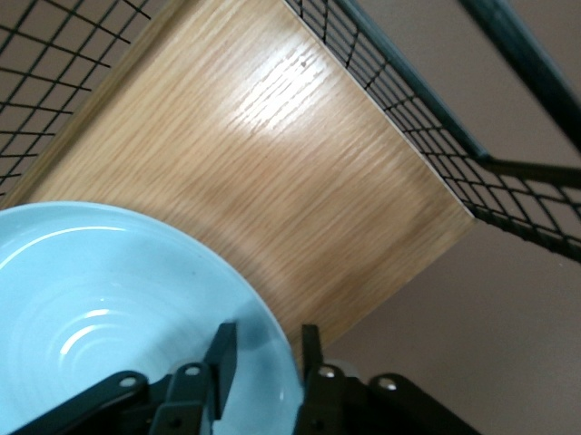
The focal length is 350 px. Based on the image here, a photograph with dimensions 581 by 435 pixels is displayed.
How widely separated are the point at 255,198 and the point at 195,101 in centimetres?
4.8

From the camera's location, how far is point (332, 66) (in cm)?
14.0

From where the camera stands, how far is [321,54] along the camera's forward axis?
0.14 metres

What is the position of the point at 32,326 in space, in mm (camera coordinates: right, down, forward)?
(-124, 51, 165)

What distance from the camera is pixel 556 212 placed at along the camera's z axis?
0.29 metres

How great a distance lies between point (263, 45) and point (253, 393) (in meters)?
0.15

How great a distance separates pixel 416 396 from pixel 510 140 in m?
0.26

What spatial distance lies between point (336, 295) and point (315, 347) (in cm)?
2.9

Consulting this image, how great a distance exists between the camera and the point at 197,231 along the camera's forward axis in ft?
0.52

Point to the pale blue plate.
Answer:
[108,299]

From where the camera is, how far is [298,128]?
0.15m

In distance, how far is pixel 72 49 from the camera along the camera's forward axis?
11.67 inches

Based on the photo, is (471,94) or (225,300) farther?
(471,94)

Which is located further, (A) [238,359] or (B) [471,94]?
(B) [471,94]

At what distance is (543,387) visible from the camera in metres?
0.32

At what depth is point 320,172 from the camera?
149mm

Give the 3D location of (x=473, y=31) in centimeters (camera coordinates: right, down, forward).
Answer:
(14.2, -14.8, 27.4)

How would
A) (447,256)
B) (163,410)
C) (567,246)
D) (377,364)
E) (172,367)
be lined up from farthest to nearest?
(377,364)
(447,256)
(567,246)
(172,367)
(163,410)
